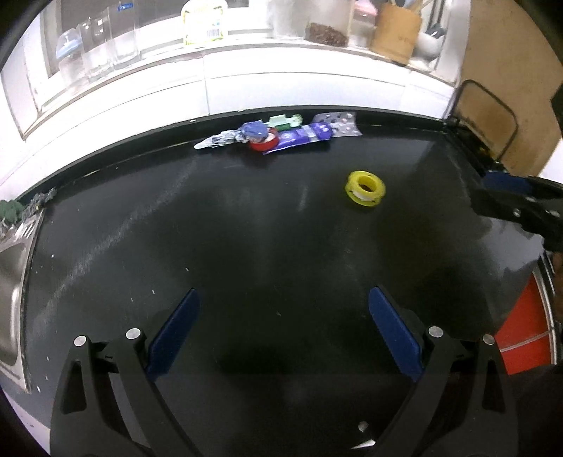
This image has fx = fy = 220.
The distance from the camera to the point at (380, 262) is 24.7 cm.
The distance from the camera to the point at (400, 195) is 31.5 cm.
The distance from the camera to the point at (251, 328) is 19.8 cm.
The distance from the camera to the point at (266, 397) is 15.8 cm.
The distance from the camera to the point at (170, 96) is 28.8 cm.
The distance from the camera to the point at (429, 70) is 33.3 cm.
